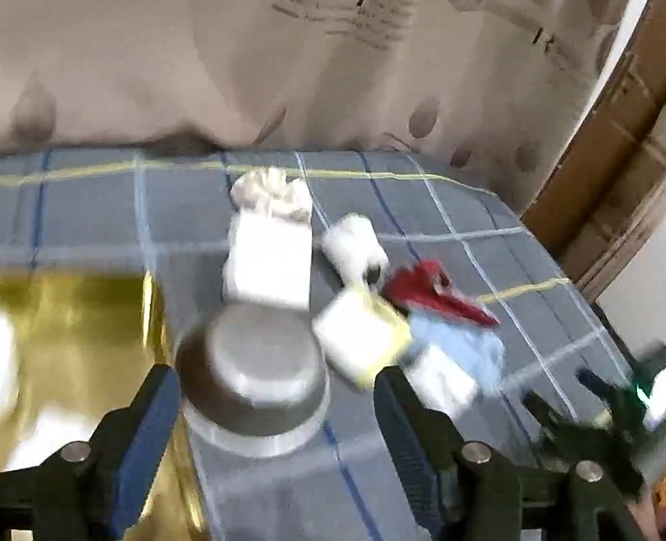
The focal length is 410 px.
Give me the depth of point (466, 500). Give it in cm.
6.9 cm.
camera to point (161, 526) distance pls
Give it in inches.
7.9 in.
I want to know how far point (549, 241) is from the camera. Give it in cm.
140.1 cm.
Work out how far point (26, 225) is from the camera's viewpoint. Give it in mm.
297 mm.
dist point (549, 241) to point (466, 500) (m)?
1.565 m.
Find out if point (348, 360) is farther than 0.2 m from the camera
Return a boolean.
True
